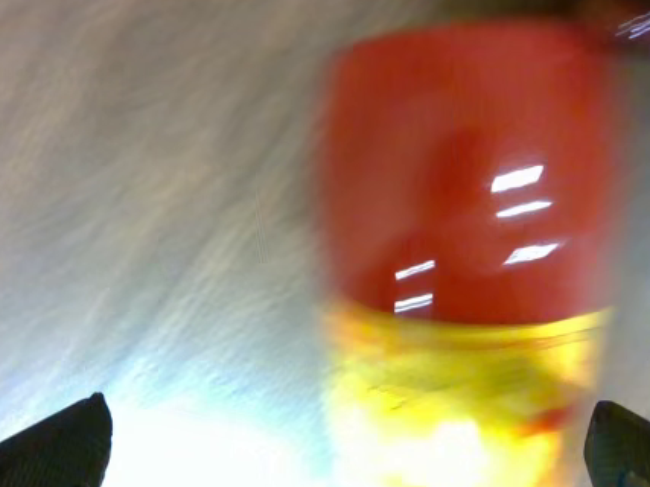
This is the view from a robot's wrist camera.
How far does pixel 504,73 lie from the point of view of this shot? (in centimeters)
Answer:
11.7
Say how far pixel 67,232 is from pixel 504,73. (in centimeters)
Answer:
13.5
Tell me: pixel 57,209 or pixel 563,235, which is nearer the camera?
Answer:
pixel 563,235
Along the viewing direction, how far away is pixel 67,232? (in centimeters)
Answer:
15.8
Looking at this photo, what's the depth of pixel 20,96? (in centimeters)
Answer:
15.5
